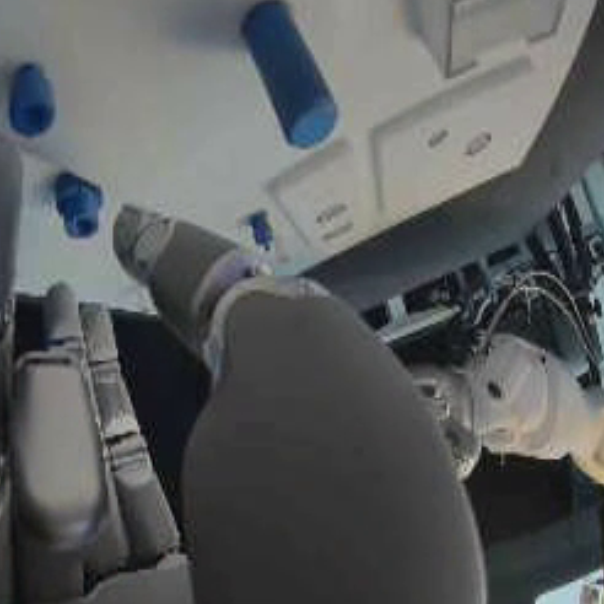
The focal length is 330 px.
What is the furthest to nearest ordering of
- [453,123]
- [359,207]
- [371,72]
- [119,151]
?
[359,207]
[453,123]
[371,72]
[119,151]

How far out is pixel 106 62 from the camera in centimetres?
7.9

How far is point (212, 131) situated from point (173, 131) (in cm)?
1.8

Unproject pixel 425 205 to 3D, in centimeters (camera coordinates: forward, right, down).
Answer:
(30.8, 11.8, -7.3)

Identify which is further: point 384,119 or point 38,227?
point 384,119

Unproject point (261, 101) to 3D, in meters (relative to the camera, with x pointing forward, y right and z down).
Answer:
(0.128, -0.013, -0.065)

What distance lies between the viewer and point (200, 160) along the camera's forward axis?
5.72 inches

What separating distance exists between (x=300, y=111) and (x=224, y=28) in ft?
0.118

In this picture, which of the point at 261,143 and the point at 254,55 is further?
the point at 261,143

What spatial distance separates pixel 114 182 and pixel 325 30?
0.100 metres

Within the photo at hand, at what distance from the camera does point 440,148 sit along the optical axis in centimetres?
22.0

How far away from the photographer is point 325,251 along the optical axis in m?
0.334

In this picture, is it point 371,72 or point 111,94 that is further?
point 371,72

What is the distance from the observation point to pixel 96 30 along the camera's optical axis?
69 mm

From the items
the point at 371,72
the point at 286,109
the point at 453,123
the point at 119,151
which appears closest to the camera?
the point at 286,109

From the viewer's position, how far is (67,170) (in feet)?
0.342

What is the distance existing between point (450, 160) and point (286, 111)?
200 mm

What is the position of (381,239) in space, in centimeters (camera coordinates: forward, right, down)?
(36.4, 8.7, -5.4)

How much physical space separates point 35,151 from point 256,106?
0.284ft

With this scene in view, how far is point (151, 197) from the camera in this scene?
0.497 feet

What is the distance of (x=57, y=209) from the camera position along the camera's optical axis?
0.116 metres

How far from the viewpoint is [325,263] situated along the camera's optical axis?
37.3 cm
